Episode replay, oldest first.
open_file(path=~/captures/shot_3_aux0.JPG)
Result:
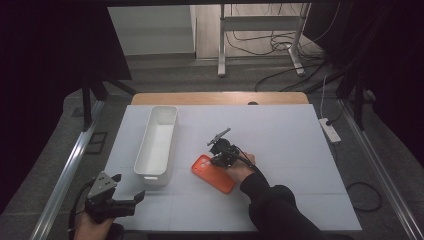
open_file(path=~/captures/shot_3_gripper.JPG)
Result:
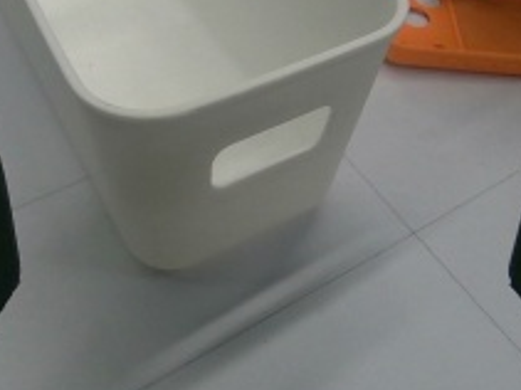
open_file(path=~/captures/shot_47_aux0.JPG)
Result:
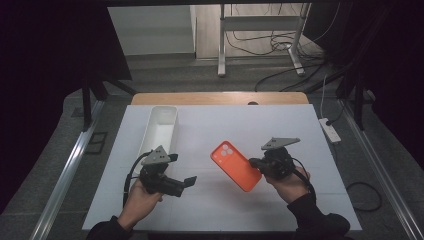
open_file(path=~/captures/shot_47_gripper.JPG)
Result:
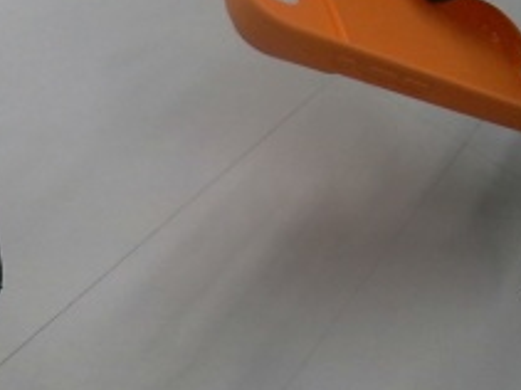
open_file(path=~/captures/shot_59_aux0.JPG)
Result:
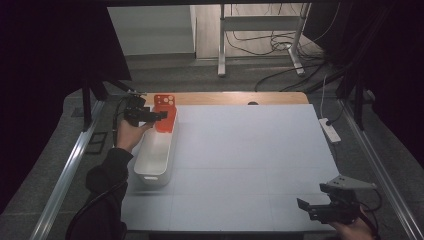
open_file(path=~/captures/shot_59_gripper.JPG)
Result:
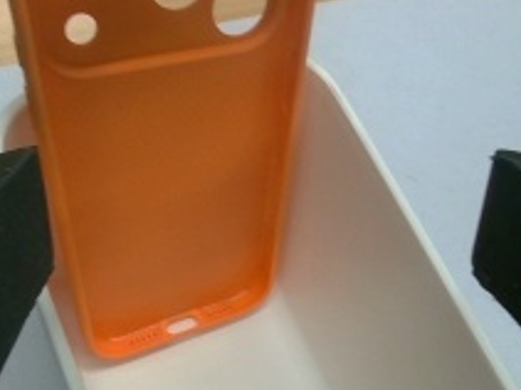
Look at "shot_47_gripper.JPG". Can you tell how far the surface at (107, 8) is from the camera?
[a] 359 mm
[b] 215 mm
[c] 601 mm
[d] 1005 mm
[a] 359 mm

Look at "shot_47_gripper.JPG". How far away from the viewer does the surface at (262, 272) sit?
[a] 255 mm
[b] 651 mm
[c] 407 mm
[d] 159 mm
[a] 255 mm

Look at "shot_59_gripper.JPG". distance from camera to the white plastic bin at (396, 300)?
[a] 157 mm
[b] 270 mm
[a] 157 mm

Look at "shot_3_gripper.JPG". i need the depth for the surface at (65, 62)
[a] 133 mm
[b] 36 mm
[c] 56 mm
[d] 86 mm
[a] 133 mm

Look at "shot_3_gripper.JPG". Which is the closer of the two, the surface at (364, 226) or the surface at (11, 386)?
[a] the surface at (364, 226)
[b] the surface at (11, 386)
[b] the surface at (11, 386)

